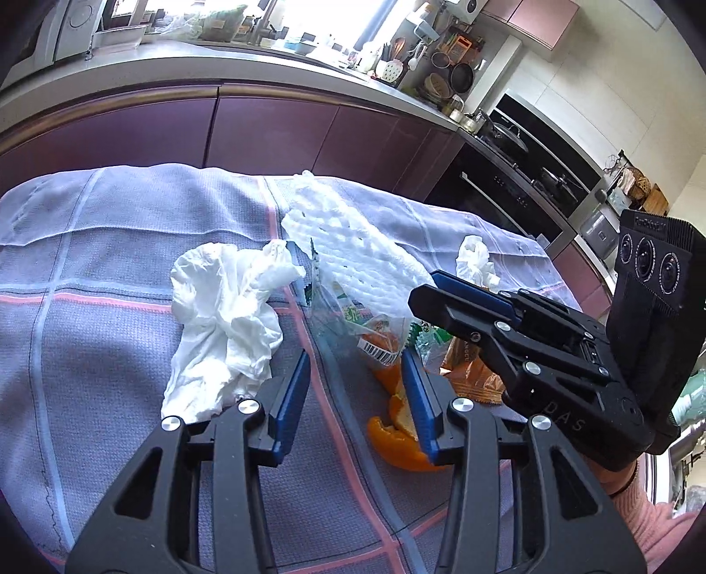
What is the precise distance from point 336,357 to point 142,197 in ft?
0.604

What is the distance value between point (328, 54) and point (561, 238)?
1.576 m

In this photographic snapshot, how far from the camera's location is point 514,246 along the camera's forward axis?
43.9 cm

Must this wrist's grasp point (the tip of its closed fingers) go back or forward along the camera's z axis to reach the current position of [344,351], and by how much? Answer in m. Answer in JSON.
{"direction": "forward", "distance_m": 0.033}

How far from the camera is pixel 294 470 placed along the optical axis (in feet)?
0.344

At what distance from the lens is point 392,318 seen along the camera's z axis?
0.145 m

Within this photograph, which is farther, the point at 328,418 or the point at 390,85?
the point at 390,85

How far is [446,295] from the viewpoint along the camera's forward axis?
0.411 ft

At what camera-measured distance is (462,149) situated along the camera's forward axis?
4.485 ft

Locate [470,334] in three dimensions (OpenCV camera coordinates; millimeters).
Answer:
(52, 22, 115)

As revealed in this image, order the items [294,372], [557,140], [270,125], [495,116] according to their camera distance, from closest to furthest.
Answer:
[294,372]
[270,125]
[557,140]
[495,116]

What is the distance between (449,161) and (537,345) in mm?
1599

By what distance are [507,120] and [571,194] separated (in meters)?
0.683

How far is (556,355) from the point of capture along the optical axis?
9.0 cm

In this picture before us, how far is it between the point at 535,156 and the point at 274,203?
184.2 cm

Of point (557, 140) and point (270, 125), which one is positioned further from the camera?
point (557, 140)

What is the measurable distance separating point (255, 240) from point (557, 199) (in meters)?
1.753

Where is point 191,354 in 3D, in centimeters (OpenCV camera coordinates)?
(-7.8, 3.3, 11.0)

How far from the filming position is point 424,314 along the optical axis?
13.3 cm

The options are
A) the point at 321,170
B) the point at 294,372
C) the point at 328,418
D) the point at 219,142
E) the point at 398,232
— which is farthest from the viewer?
the point at 321,170

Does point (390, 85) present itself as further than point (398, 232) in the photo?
Yes

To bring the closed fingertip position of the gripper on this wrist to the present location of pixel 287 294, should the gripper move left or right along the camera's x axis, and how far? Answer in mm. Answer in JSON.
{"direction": "left", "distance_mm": 44}

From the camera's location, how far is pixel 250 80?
36.8 cm

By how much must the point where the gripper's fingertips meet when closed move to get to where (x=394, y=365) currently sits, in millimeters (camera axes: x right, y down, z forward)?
(23, 11, 20)

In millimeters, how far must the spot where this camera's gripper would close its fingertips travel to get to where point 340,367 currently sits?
30

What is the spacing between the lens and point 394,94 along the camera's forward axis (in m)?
0.814

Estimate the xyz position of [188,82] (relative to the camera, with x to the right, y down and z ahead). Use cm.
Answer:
(-27.1, -32.8, 28.2)
